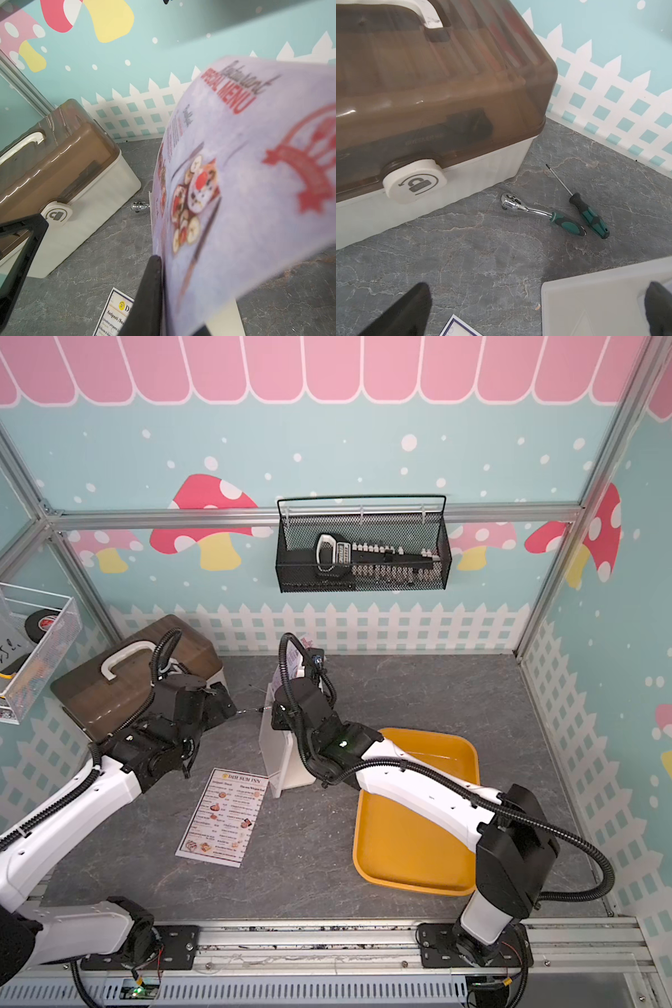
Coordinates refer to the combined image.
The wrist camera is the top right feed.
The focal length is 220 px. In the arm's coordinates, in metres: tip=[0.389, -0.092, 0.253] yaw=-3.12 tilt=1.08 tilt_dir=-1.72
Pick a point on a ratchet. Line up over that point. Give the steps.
Ratchet: pixel (538, 212)
Spot straight below the gripper: (478, 315)
Gap right in the image ≈ 0.078 m
Gap up in the image ≈ 0.138 m
Image right, in the arm's axes = (cos(yaw), sin(yaw)) = (cos(-3.12), sin(-3.12)) = (-1.000, -0.022)
Image up, in the arm's axes = (-sin(yaw), cos(yaw)) = (0.022, -1.000)
Move = gap right × image right + gap up × image up = 0.078 × (-1.000, -0.022) + 0.138 × (0.022, -1.000) = (-0.075, -0.140) m
Target = tip + move = (0.389, -0.092) + (-0.075, -0.140) = (0.314, -0.232) m
Length of the move = √((-0.075)² + (-0.140)²) = 0.159 m
Lined up already (within 0.02 m)? 0.159 ≥ 0.02, so no
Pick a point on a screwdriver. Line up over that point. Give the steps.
Screwdriver: pixel (579, 200)
Spot straight below the gripper: (478, 315)
Gap right in the image ≈ 0.153 m
Gap up in the image ≈ 0.165 m
Image right, in the arm's axes = (cos(yaw), sin(yaw)) = (cos(-3.12), sin(-3.12)) = (-1.000, -0.022)
Image up, in the arm's axes = (-sin(yaw), cos(yaw)) = (0.022, -1.000)
Move = gap right × image right + gap up × image up = 0.153 × (-1.000, -0.022) + 0.165 × (0.022, -1.000) = (-0.149, -0.168) m
Target = tip + move = (0.389, -0.092) + (-0.149, -0.168) = (0.240, -0.260) m
Length of the move = √((-0.149)² + (-0.168)²) = 0.225 m
Lined up already (within 0.02 m)? 0.225 ≥ 0.02, so no
